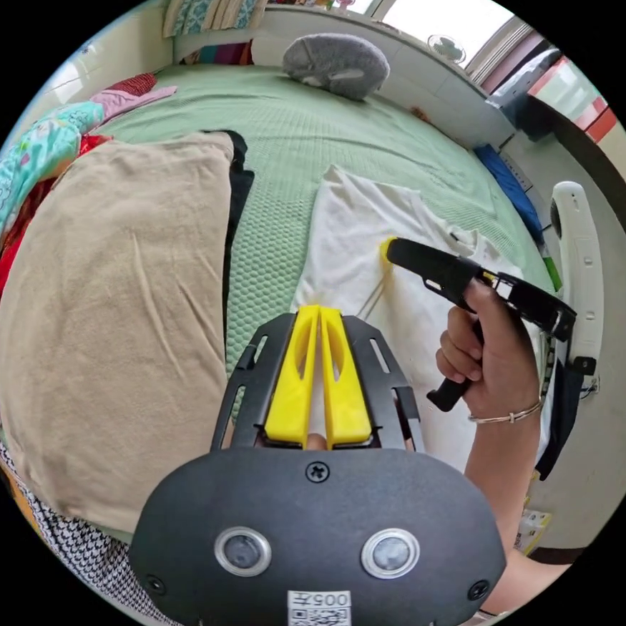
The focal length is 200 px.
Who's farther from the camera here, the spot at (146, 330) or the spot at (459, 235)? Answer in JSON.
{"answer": "spot at (459, 235)"}

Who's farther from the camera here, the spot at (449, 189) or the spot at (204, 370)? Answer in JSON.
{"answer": "spot at (449, 189)"}

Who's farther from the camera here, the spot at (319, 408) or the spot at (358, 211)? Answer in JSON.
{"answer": "spot at (358, 211)"}

